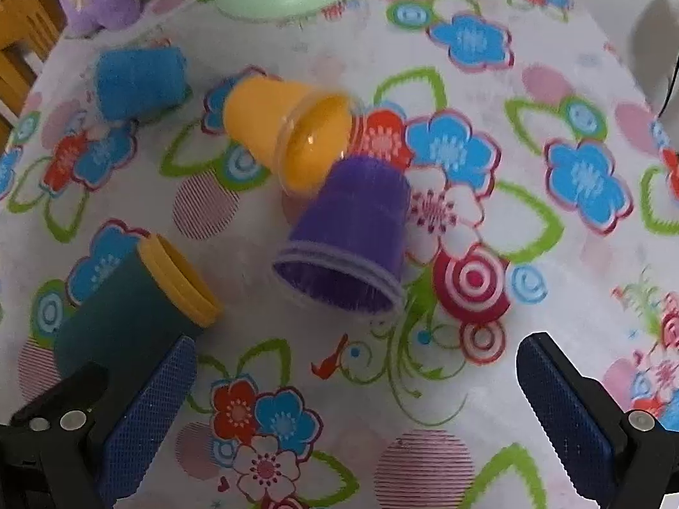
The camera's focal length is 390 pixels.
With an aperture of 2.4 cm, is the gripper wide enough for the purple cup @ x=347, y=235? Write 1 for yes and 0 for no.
0
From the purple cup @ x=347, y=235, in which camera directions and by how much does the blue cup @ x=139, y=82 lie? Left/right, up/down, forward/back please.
17.8 cm to the left, 12.5 cm up, 9.5 cm forward
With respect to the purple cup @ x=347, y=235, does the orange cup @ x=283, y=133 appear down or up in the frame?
Up
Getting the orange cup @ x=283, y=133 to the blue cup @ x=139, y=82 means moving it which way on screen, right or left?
Left
